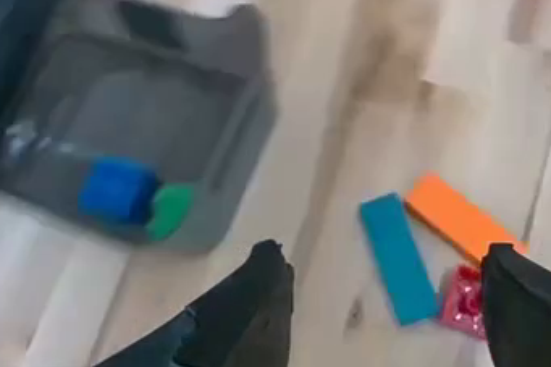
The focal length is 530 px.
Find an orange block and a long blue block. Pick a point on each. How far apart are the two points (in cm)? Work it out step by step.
Orange block: pixel (435, 201), depth ≈ 30.4 cm
Long blue block: pixel (385, 219), depth ≈ 30.4 cm
Gap in the image plane ≈ 3.1 cm
Depth gap = 30.4 - 30.4 = 0.0 cm
Total distance = sqrt(gap in the image plane^2 + depth gap^2) = sqrt(3.1^2 + 0.0^2) = 3.1 cm
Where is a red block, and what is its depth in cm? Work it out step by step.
Location: (462, 296)
Edge pixels: (457, 269), (463, 330)
Span in pixels = sqrt((463 - 457)^2 + (330 - 269)^2) = 61 px
Physical span ≈ 3.3 cm
Depth = focal length * physical span / span in pixels = 530 * 3.3 / 61 = 28.7 cm
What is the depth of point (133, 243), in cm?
29.5
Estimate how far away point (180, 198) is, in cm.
29.1
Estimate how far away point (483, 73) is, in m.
0.342
